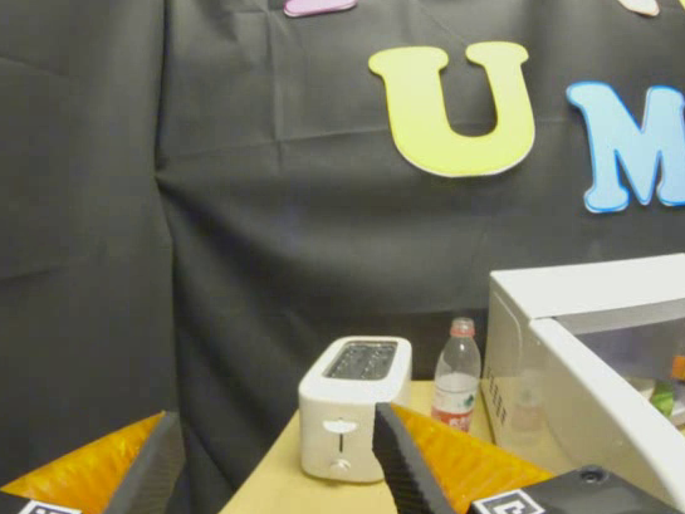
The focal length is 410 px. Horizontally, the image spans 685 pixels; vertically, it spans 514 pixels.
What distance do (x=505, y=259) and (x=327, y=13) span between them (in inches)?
30.13

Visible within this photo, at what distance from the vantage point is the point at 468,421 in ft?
1.832

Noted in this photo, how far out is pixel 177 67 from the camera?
852 mm

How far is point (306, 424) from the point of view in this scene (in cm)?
49.9

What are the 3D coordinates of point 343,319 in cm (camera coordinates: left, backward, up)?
(-0.5, -83.9, -15.0)

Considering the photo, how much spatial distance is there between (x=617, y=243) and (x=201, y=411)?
3.641ft

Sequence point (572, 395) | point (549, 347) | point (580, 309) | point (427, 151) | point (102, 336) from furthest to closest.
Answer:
point (427, 151), point (102, 336), point (580, 309), point (549, 347), point (572, 395)

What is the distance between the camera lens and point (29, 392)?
0.470m

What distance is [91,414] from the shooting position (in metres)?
0.585

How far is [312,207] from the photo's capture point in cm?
82.6

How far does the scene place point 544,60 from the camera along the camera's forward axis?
0.742 meters

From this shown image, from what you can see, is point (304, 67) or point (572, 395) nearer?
point (572, 395)

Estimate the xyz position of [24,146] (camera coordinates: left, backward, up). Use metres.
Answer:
(0.519, -0.488, 0.206)

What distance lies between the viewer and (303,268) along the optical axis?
832 millimetres

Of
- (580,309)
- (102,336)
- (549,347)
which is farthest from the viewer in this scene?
(102,336)

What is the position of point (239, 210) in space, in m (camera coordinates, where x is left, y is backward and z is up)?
(0.222, -0.843, 0.114)

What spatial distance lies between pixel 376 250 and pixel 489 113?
0.414 m

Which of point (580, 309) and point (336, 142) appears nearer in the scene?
point (580, 309)

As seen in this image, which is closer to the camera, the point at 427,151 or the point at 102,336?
the point at 102,336

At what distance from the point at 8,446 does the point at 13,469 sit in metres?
0.051

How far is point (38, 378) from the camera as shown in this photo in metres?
0.492

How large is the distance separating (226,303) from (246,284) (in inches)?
2.85

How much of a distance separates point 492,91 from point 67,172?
877 millimetres
